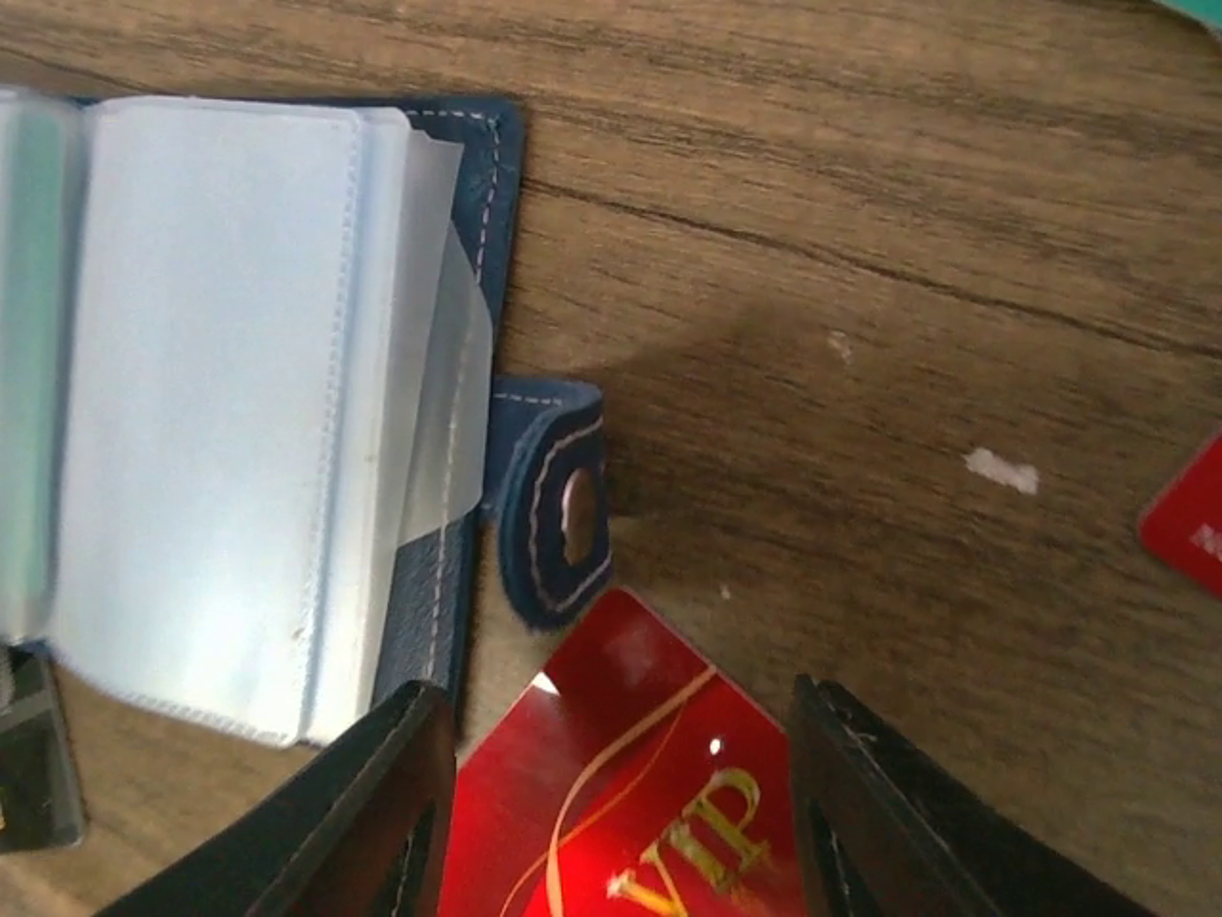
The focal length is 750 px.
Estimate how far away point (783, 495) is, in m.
0.101
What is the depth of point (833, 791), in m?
0.081
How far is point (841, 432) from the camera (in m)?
0.098
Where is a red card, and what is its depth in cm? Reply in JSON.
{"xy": [631, 755], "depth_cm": 10.9}
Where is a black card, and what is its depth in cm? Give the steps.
Position in the image: (41, 793)
Endpoints: (42, 658), (42, 849)
Size in pixels = 849 - 658 = 191 px
Real size: about 3.9 cm
Depth = focal length * real size / size in pixels = 750 * 3.9 / 191 = 15.3 cm
